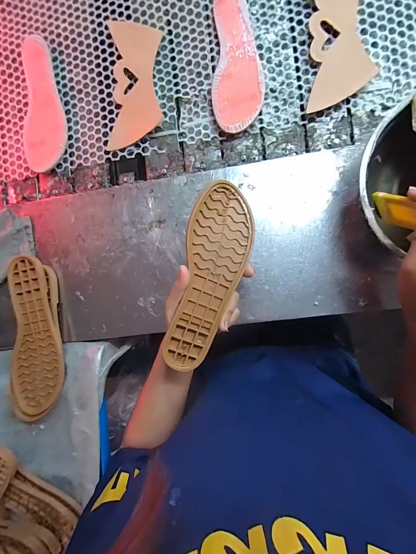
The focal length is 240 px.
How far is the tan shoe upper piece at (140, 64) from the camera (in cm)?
40.3
